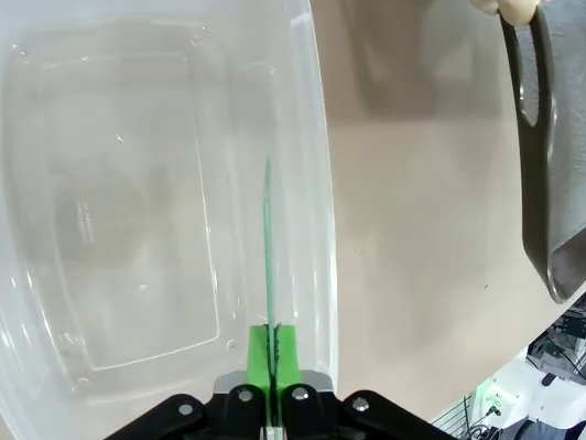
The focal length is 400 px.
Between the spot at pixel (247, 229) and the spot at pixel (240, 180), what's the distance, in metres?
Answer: Roughly 0.041 metres.
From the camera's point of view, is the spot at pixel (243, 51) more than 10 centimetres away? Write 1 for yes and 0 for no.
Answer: 1
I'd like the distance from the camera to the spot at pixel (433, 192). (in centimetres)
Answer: Roughly 42.7 centimetres.
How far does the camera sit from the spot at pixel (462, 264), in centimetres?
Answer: Roughly 47.8 centimetres.
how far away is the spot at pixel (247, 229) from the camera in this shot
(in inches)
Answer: Roughly 12.6 inches.
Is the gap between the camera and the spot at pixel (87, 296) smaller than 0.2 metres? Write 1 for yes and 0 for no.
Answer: 0
